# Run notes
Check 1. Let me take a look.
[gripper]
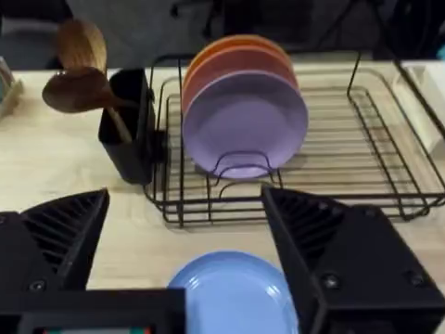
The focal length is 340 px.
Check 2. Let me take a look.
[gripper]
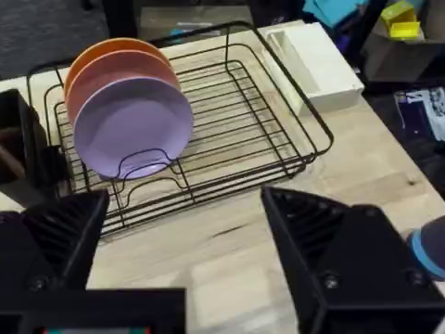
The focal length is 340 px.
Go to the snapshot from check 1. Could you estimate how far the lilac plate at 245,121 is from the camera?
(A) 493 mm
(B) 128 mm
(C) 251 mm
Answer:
A
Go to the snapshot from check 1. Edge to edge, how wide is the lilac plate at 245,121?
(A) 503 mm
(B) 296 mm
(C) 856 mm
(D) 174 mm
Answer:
D
